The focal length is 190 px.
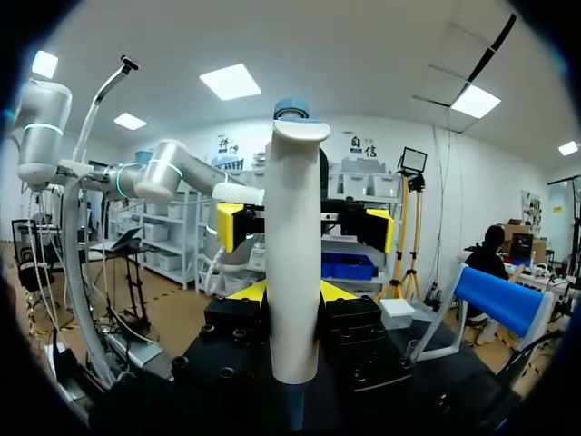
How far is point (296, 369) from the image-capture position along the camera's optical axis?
8.1 cm

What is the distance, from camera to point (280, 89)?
6.598 ft

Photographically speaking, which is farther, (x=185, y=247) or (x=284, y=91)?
(x=185, y=247)

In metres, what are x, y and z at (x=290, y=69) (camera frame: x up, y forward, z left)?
(1.514, 1.627, 0.037)

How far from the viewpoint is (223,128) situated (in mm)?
2823

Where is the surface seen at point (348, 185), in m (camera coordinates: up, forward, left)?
(0.271, 1.908, -0.552)

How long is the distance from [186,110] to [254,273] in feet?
8.890

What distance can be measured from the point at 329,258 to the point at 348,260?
231 mm

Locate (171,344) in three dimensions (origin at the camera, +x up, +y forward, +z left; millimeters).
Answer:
(-1084, 1035, 1007)

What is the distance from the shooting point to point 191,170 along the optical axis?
0.526m

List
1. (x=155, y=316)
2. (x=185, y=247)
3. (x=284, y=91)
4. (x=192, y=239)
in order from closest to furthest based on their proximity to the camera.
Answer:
(x=155, y=316), (x=284, y=91), (x=185, y=247), (x=192, y=239)

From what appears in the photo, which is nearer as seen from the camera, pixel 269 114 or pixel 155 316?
pixel 155 316

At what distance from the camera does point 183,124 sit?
289.6 centimetres

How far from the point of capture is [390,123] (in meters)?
2.288

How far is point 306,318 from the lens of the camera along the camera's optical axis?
0.264 ft

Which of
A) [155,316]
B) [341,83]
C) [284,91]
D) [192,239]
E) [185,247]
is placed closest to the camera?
[155,316]

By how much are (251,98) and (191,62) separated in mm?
1023

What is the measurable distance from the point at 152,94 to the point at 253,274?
296.1 centimetres

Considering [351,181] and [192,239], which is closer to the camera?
[351,181]

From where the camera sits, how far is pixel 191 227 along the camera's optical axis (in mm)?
2564

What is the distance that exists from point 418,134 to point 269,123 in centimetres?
223.4

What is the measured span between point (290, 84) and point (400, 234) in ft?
6.722

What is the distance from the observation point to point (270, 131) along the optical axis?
8.663 ft
